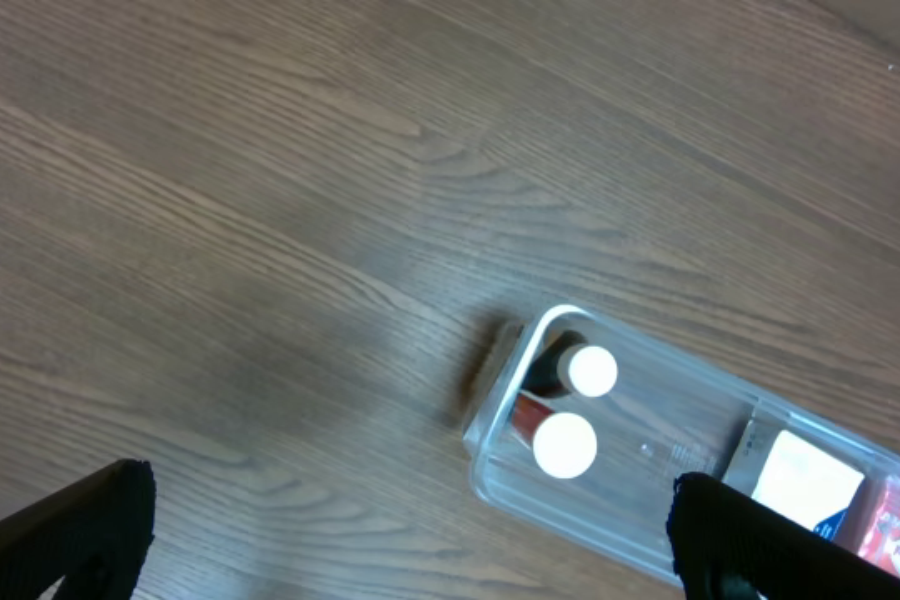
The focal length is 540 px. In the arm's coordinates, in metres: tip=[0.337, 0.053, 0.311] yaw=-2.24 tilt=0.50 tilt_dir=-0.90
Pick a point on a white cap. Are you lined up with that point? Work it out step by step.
White cap: pixel (565, 439)
Where the gripper would land: (355, 357)
Offset right in the image ≈ 0.106 m
Offset up in the image ≈ -0.031 m
Image right, in the arm's axes = (cos(yaw), sin(yaw)) = (cos(-2.24), sin(-2.24)) = (-0.620, -0.784)
Image up, in the arm's axes = (-sin(yaw), cos(yaw)) = (0.784, -0.620)
Move = offset right × image right + offset up × image up = 0.106 × (-0.620, -0.784) + (-0.031) × (0.784, -0.620) = (-0.090, -0.064) m
Target = tip + move = (0.337, 0.053) + (-0.090, -0.064) = (0.247, -0.011) m
Distance to move = √((-0.090)² + (-0.064)²) = 0.110 m
Lined up (within 0.02 m)? 0.110 ≥ 0.02, so no
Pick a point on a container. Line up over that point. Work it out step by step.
Container: pixel (680, 417)
Where the gripper would land: (355, 357)
Offset right in the image ≈ 0.264 m
Offset up in the image ≈ -0.047 m
Image right, in the arm's axes = (cos(yaw), sin(yaw)) = (cos(-2.24), sin(-2.24)) = (-0.620, -0.784)
Image up, in the arm's axes = (-sin(yaw), cos(yaw)) = (0.784, -0.620)
Move = offset right × image right + offset up × image up = 0.264 × (-0.620, -0.784) + (-0.047) × (0.784, -0.620) = (-0.201, -0.178) m
Target = tip + move = (0.337, 0.053) + (-0.201, -0.178) = (0.136, -0.125) m
Distance to move = √((-0.201)² + (-0.178)²) = 0.268 m
Lined up before the move (within 0.02 m)? 0.268 ≥ 0.02, so no
